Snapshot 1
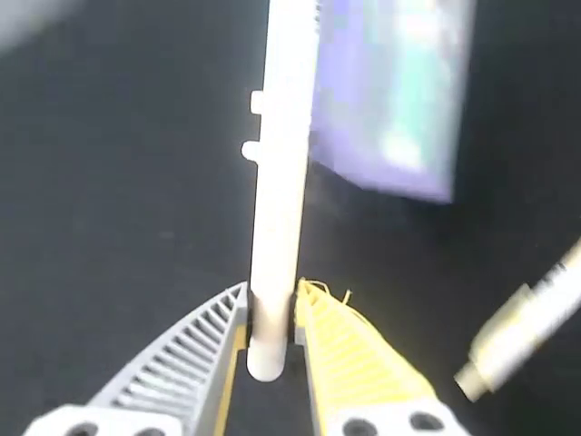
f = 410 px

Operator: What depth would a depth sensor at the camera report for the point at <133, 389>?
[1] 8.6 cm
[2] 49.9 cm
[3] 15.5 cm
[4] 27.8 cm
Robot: 1
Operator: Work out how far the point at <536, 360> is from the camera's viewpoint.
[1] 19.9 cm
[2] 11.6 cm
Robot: 1
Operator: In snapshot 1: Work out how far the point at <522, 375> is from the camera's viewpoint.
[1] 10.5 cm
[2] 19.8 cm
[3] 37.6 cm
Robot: 2
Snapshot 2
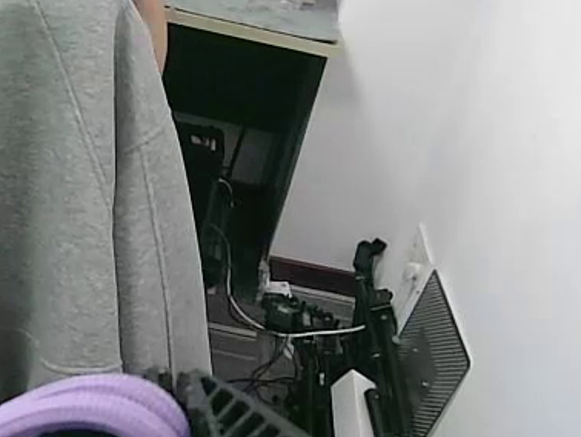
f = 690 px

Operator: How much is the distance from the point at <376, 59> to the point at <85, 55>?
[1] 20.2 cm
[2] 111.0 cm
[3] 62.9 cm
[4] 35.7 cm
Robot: 2
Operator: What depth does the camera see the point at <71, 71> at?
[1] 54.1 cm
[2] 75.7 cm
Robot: 1
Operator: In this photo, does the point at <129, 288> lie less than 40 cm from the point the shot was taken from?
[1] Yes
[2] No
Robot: 2
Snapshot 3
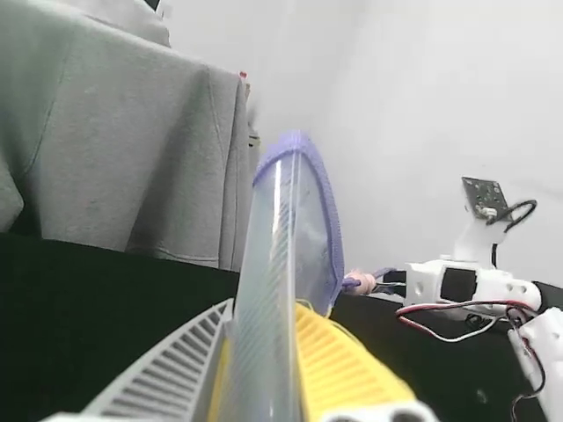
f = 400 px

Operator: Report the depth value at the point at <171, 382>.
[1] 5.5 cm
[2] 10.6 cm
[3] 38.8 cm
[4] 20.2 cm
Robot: 2
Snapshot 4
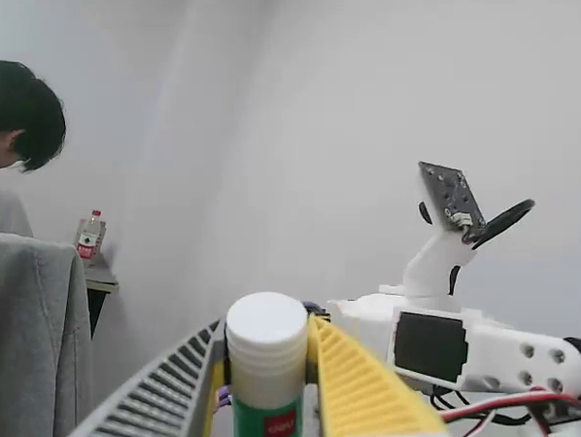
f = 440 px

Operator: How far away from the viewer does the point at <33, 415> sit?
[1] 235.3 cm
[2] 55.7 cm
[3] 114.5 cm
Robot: 2
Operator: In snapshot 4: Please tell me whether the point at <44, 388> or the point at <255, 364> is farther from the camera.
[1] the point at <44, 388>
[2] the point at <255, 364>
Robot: 1
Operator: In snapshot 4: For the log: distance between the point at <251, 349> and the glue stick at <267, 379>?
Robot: 1.0 cm.
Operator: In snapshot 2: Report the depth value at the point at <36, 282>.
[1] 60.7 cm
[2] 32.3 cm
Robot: 1
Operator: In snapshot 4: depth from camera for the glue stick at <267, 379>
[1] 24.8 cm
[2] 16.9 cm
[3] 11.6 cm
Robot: 3
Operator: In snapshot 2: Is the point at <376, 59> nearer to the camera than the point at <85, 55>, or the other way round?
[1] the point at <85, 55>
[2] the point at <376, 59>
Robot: 1
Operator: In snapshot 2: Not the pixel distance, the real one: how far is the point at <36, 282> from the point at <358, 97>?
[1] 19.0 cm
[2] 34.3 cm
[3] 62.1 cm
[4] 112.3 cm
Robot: 4
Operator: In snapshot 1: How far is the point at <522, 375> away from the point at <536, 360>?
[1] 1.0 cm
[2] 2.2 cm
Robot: 1
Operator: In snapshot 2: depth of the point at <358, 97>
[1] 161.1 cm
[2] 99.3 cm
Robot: 1
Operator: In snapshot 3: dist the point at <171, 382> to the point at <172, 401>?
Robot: 0.6 cm.
